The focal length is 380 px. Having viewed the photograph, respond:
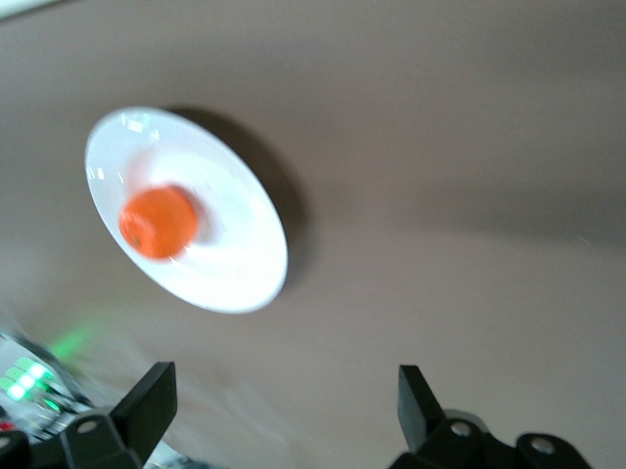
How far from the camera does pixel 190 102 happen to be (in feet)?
1.075

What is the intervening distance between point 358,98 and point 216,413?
2.054 feet

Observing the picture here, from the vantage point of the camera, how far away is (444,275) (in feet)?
1.083

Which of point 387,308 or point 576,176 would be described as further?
point 387,308

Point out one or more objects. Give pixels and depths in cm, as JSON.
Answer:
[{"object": "orange", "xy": [159, 222], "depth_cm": 36.3}, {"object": "plate", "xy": [234, 260], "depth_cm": 41.2}]

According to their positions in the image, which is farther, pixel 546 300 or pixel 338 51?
pixel 546 300

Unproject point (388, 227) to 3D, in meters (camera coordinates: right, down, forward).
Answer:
(0.063, -0.008, 0.324)

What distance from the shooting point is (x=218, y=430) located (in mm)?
725

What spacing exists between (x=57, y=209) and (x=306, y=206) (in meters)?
0.373

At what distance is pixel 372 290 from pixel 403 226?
85mm

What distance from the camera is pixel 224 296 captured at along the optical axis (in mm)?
424

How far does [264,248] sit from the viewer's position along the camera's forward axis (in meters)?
0.376

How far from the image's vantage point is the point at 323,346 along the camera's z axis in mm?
452

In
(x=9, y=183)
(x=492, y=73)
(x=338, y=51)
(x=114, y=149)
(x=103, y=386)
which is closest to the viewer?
(x=492, y=73)

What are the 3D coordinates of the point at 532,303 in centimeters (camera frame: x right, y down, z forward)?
(18.1, 5.6, 31.3)

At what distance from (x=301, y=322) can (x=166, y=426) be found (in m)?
0.305

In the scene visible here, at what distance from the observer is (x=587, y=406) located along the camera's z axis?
1.158 feet

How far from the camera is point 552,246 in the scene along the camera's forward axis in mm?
280
